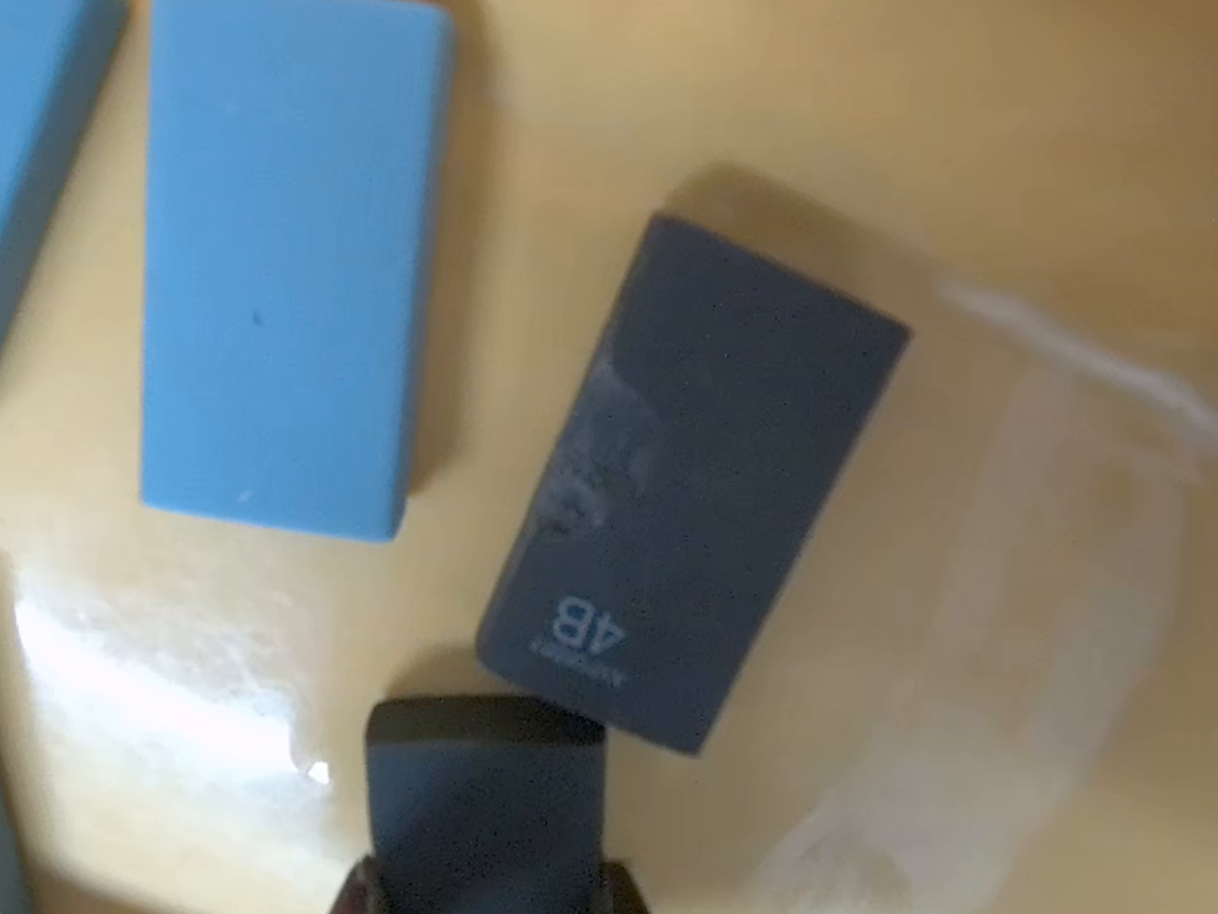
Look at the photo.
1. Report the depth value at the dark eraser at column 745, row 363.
0.073 meters
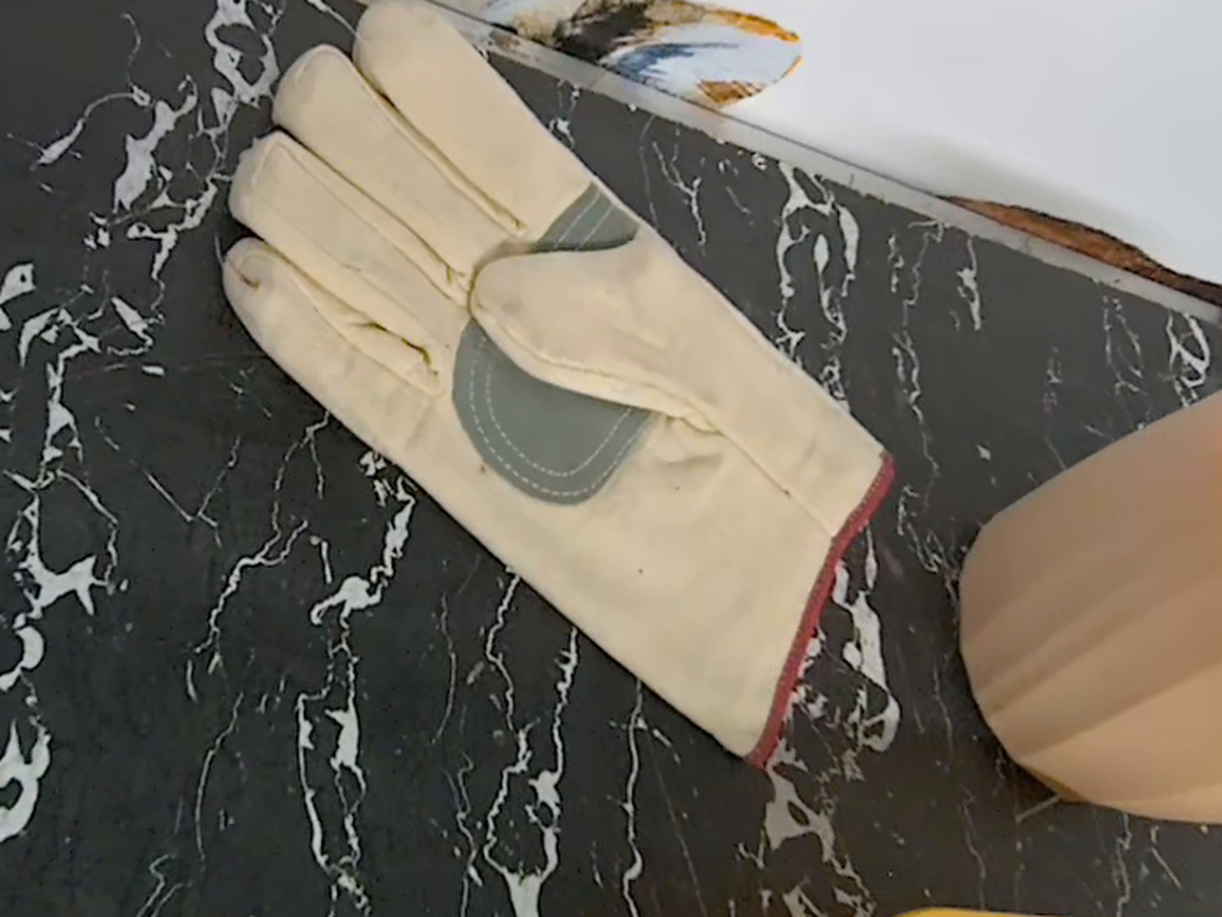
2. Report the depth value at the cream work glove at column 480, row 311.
0.381 meters
